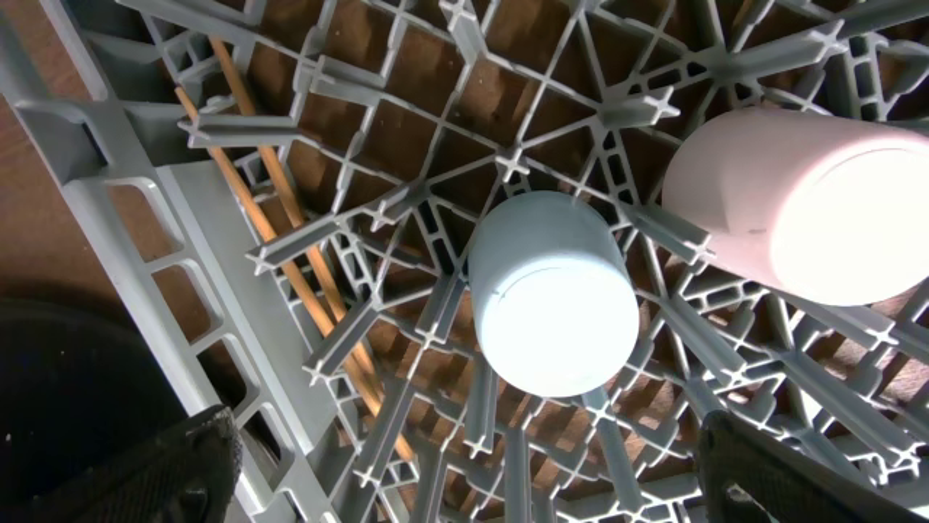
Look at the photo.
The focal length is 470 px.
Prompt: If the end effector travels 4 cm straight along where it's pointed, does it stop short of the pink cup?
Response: Yep

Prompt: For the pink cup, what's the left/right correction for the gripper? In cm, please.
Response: 10.7 cm to the right

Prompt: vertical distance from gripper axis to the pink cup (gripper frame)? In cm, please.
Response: 3.2 cm up

